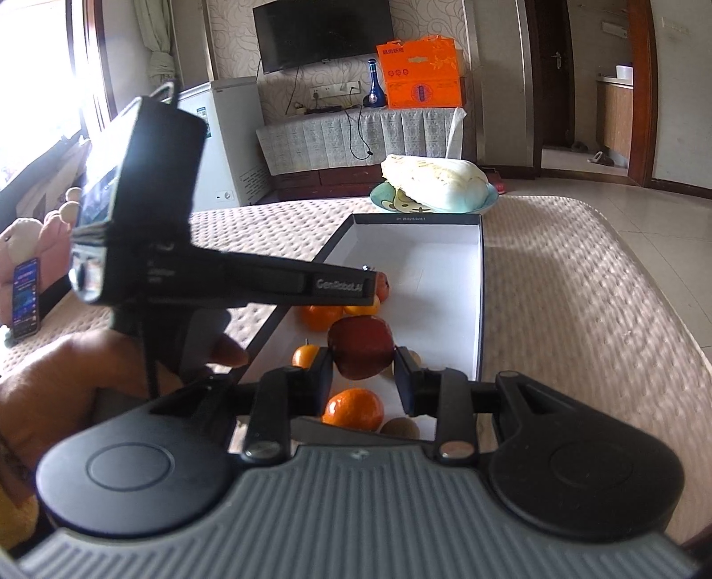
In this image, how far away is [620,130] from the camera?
206.0 cm

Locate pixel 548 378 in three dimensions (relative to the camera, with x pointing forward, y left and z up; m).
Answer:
(0.223, -0.150, -0.084)

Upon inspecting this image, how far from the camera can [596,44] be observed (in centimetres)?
204.3

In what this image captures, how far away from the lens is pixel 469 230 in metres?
0.402

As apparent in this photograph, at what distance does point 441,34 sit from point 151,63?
220.0 cm

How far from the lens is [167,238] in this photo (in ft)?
0.351

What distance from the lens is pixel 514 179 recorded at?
6.619ft

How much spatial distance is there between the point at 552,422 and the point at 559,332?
0.248 meters

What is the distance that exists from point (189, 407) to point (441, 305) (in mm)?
277

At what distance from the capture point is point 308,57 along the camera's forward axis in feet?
6.019

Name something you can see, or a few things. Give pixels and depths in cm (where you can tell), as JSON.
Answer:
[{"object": "dark red apple", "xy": [362, 351], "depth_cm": 12.8}, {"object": "phone", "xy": [24, 299]}, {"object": "mandarin", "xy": [353, 407], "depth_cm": 19.5}, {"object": "box", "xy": [476, 289]}, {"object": "small orange fruit", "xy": [304, 355]}, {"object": "kiwi", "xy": [399, 430]}]

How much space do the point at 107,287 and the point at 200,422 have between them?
0.065 meters

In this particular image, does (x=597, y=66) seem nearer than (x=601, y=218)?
No

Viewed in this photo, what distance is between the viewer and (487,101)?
5.841ft

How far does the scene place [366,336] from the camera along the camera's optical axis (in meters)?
0.132

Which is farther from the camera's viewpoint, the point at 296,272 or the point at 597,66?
the point at 597,66

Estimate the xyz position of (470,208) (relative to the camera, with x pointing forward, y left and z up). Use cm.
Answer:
(45.1, -15.7, 9.3)

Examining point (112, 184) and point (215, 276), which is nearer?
point (112, 184)
